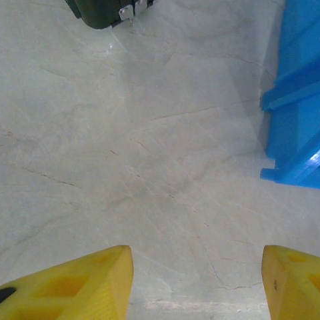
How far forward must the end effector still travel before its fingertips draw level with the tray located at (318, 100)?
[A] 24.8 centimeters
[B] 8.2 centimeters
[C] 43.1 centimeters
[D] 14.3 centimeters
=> B
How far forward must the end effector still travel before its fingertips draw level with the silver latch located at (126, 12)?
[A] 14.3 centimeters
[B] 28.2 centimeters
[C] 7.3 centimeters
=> A
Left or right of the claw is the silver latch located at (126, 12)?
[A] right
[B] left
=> B
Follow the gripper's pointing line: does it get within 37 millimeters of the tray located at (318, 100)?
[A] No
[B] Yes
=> A
